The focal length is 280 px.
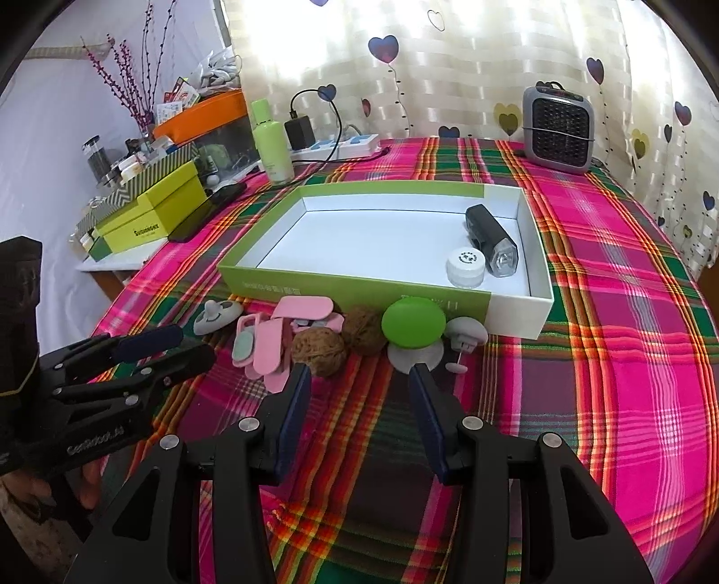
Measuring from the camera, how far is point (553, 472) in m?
0.048

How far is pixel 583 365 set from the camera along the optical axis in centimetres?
12.1

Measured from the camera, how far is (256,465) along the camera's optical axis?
6.3cm

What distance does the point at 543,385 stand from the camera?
124 millimetres

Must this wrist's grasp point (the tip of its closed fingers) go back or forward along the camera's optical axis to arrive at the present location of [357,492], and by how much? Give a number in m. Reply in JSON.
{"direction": "back", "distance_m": 0.019}

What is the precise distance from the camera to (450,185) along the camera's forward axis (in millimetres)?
234

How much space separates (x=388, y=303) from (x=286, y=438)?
0.104 m

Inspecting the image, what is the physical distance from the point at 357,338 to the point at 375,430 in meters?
0.051

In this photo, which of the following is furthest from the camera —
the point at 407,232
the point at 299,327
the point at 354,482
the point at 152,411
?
the point at 407,232

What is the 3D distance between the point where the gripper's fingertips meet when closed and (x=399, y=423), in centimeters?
3.3

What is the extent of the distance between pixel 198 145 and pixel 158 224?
24.3 cm

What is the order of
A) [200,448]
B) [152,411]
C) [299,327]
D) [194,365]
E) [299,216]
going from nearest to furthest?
1. [200,448]
2. [152,411]
3. [194,365]
4. [299,327]
5. [299,216]

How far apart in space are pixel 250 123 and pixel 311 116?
14.8cm

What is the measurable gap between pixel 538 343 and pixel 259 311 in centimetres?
20.1

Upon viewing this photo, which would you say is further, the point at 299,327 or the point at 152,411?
the point at 299,327

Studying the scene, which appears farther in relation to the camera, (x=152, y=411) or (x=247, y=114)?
(x=247, y=114)

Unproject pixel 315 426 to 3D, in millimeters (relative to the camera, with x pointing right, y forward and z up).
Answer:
(-23, 139, -68)

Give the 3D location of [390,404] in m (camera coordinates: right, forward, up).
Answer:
(0.017, 0.140, -0.055)

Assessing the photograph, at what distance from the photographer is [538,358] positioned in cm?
13.5

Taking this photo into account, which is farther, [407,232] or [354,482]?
[407,232]

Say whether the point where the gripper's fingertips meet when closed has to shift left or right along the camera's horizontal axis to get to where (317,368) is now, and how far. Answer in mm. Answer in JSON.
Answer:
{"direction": "left", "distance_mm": 23}

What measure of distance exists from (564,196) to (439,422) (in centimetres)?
33.4

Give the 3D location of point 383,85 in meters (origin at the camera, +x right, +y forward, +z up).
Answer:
(0.054, 0.442, 0.446)

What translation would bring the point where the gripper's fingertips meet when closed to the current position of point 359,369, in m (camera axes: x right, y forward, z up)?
(0.000, 0.030, -0.003)

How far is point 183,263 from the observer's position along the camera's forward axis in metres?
0.307

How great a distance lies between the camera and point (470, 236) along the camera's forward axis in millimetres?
222

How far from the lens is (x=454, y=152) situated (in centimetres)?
39.3
